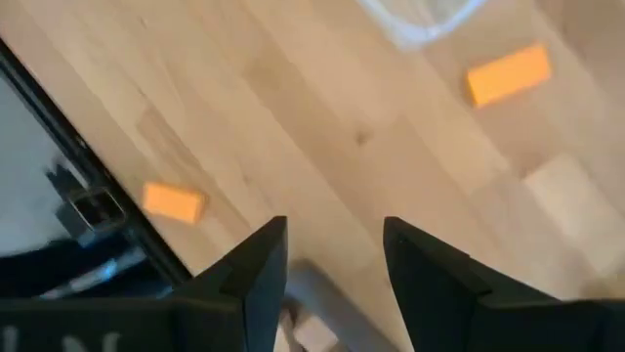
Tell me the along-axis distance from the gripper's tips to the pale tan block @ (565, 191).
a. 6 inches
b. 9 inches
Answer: a
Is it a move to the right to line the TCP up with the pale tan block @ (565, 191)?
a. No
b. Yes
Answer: b
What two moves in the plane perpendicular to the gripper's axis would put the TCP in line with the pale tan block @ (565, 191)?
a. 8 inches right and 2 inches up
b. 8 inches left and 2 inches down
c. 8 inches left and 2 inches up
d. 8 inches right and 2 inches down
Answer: d
